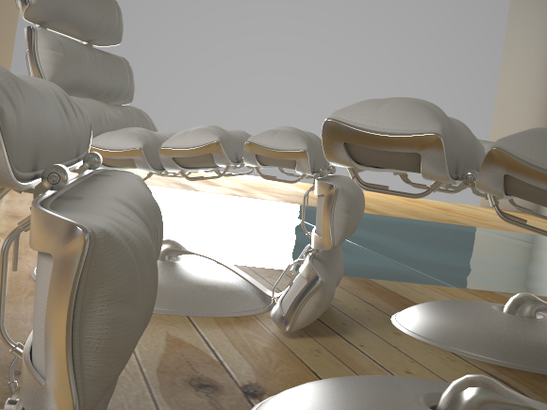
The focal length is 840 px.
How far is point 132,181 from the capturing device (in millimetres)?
947

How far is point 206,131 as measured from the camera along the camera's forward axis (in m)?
1.62

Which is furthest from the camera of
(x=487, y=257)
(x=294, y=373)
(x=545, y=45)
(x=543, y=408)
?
(x=545, y=45)

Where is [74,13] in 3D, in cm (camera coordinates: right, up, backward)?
(-44, 42, -181)

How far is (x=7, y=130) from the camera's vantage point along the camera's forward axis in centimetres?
52

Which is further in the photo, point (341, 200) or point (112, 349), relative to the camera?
point (341, 200)

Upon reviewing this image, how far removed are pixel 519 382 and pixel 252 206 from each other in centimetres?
286

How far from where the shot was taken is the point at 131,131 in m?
1.66

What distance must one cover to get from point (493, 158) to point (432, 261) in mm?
2397

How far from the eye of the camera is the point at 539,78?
8318mm

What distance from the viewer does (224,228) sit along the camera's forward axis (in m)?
3.20

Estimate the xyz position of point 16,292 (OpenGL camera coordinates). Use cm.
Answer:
(-50, -17, -163)

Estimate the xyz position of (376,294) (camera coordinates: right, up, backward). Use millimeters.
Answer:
(273, -235, -2241)

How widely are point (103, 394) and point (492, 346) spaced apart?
50.2 inches

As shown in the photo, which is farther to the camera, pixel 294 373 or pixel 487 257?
pixel 487 257

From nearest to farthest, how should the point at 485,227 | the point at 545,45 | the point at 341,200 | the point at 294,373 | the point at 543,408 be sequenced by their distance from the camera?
1. the point at 543,408
2. the point at 294,373
3. the point at 341,200
4. the point at 485,227
5. the point at 545,45

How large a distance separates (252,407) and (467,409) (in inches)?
11.5

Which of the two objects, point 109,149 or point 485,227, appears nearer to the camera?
point 109,149

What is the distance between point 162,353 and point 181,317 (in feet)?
0.91

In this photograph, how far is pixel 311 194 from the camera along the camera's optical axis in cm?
613

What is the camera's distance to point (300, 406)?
3.53 ft

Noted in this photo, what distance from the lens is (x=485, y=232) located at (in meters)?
5.00

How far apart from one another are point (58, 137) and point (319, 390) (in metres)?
0.55
